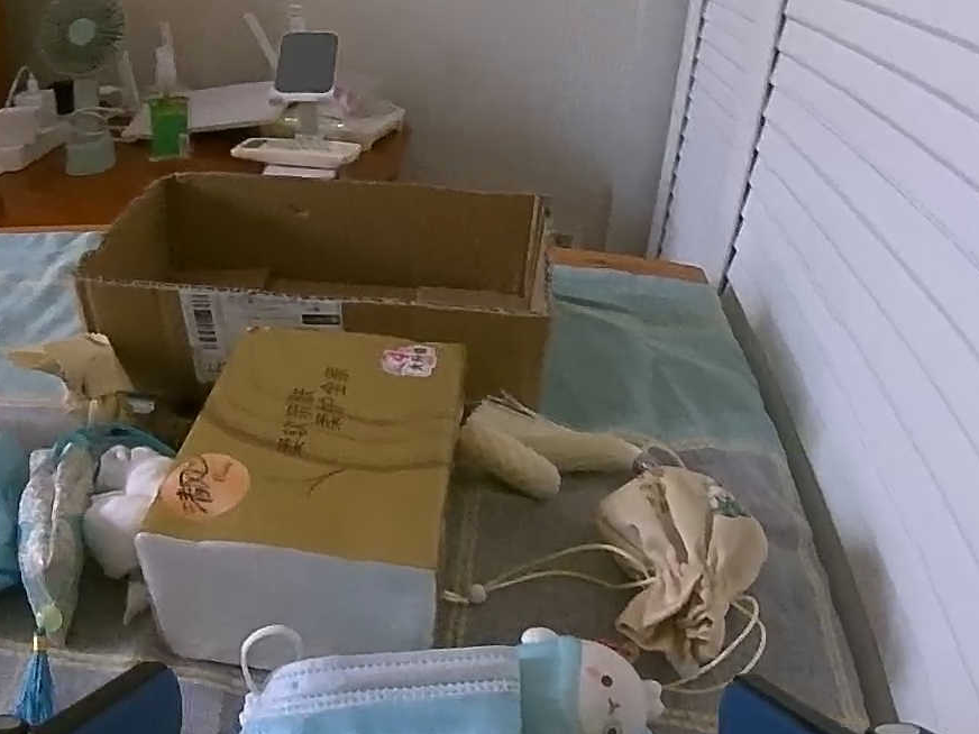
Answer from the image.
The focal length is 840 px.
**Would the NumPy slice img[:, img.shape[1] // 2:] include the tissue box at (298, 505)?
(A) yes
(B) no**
B

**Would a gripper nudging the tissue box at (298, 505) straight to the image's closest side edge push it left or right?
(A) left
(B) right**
A

